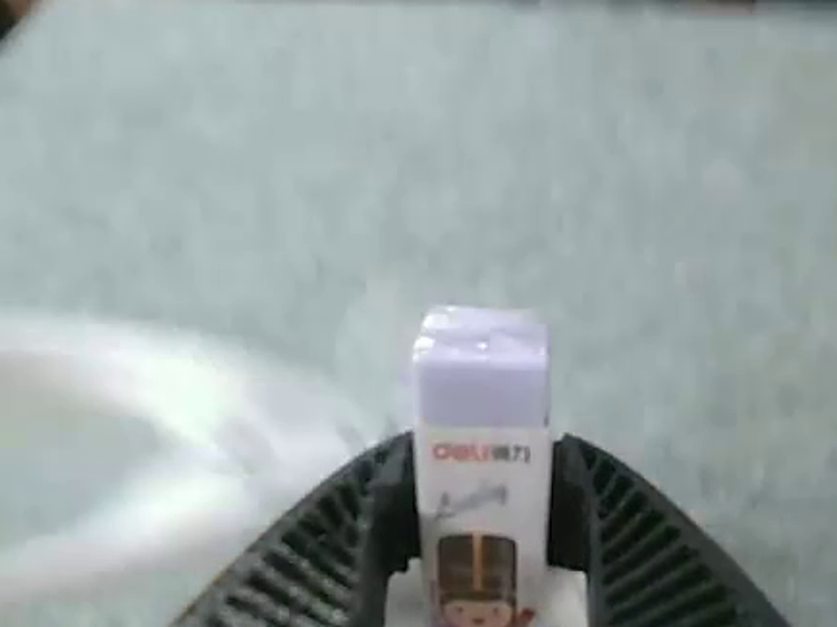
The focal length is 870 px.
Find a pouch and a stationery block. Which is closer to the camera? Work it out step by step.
Pouch: at (110, 452), depth ≈ 40.3 cm
Stationery block: at (483, 377), depth ≈ 12.0 cm
Depths: 12.0 < 40.3
Answer: stationery block
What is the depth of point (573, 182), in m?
0.433
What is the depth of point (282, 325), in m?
0.423
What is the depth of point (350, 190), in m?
0.470
